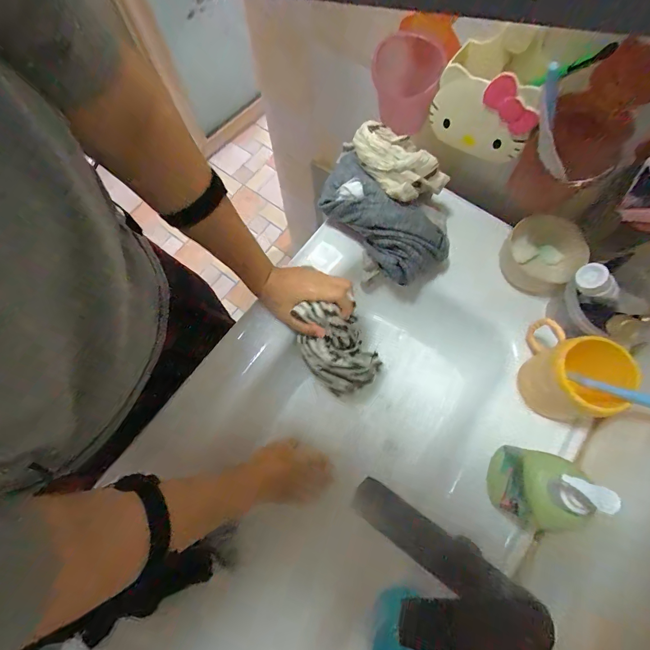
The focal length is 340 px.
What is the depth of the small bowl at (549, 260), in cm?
51.1
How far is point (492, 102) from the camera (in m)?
0.37
